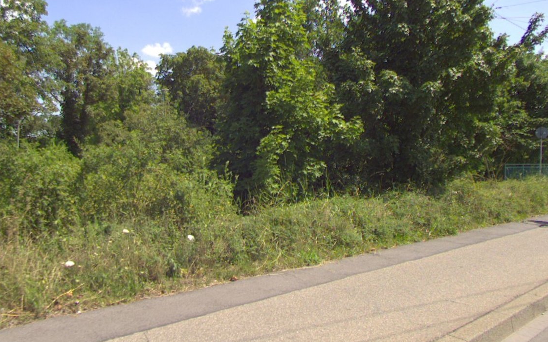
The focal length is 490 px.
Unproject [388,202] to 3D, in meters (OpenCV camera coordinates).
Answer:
(1.96, 0.54, 8.91)

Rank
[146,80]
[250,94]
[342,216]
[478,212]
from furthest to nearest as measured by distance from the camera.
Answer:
[146,80] → [478,212] → [250,94] → [342,216]

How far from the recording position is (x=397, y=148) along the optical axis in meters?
11.8

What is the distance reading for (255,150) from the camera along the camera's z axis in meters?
7.85

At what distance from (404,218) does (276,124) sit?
9.00 feet

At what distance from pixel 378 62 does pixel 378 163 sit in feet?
7.42

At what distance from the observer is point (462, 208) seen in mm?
10423

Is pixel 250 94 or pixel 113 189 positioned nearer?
pixel 113 189

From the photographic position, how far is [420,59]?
10.9 meters

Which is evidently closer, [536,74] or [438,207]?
[438,207]

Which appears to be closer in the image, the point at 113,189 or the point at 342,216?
the point at 113,189

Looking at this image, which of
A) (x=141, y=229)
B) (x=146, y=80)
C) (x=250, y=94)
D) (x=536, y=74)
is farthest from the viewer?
(x=146, y=80)

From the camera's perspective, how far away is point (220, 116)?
9015mm

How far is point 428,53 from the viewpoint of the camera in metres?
10.3

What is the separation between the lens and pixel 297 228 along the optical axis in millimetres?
6705

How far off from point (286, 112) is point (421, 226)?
3328mm

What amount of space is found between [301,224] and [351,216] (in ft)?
3.53

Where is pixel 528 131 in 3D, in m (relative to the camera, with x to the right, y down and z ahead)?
(14.69, -2.25, 31.13)

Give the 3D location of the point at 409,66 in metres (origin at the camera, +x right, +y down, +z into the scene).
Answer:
(2.93, -2.22, 11.24)

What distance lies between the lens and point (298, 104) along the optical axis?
797 centimetres

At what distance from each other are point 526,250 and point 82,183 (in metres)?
6.70

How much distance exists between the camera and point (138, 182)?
21.0ft

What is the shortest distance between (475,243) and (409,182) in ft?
8.15
